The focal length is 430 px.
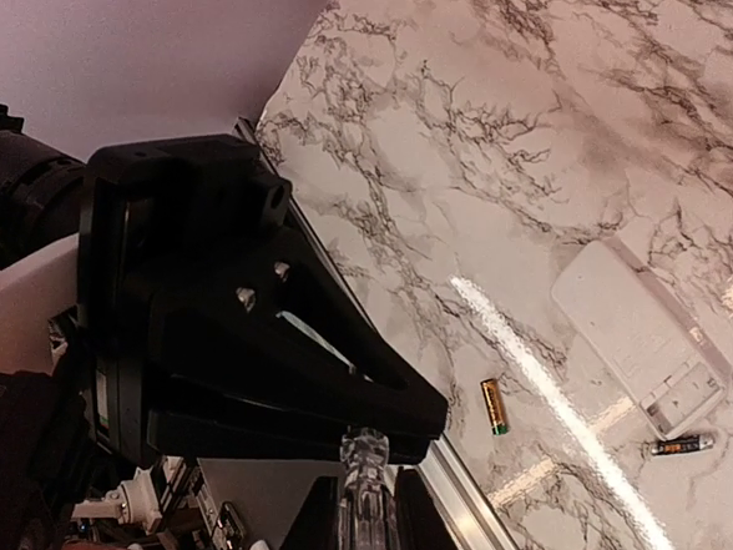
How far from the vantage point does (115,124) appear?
1.841 ft

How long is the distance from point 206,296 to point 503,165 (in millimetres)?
287

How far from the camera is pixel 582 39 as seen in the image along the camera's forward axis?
0.272m

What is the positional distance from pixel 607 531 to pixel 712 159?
0.258 meters

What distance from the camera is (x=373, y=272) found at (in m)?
0.416

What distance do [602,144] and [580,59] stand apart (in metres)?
0.074

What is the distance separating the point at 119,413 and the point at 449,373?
0.280 m

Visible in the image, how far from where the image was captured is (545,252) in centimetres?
29.3

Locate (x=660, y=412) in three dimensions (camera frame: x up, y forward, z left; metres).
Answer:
(-0.086, 0.218, -0.185)

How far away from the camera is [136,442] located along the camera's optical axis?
4.20 inches

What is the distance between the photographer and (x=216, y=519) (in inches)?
24.27

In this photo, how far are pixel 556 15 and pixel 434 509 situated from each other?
36.3cm

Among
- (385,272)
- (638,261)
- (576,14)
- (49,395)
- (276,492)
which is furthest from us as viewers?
(276,492)

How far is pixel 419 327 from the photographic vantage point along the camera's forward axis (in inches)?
14.62

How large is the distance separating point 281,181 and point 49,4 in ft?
1.884

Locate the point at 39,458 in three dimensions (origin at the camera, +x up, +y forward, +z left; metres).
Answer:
(-0.032, 0.055, 0.057)

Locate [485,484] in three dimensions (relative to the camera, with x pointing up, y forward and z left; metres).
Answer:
(-0.166, 0.306, -0.095)

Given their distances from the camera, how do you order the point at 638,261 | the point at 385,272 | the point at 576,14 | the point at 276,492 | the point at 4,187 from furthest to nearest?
the point at 276,492, the point at 385,272, the point at 576,14, the point at 638,261, the point at 4,187

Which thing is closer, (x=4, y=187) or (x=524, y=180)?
(x=4, y=187)

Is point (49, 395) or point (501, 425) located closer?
point (49, 395)

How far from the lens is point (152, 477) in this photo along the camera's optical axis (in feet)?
2.743

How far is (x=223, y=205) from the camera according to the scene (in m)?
0.113

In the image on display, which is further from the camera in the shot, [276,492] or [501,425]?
[276,492]
